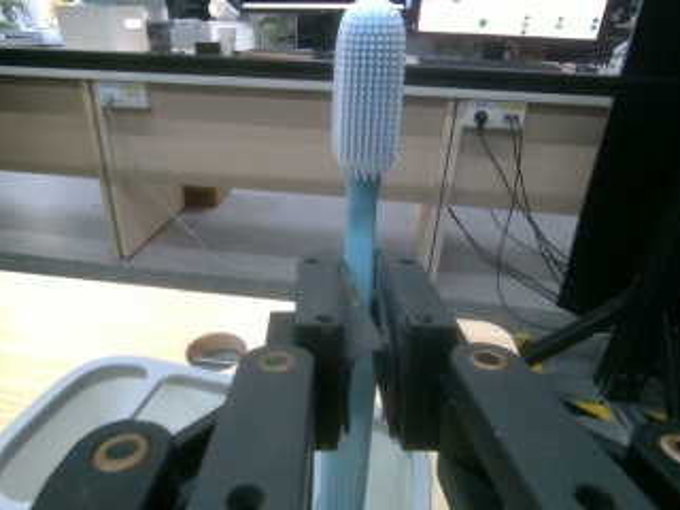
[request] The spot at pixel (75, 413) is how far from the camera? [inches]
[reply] About 7.2 inches
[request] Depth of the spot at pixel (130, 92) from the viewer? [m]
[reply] About 1.424 metres
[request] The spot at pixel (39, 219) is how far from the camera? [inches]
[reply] About 78.4 inches
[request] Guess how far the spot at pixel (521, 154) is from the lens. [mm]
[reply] About 1424 millimetres
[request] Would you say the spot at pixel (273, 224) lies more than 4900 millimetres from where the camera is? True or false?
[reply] False
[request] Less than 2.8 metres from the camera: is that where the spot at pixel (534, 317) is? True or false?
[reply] True
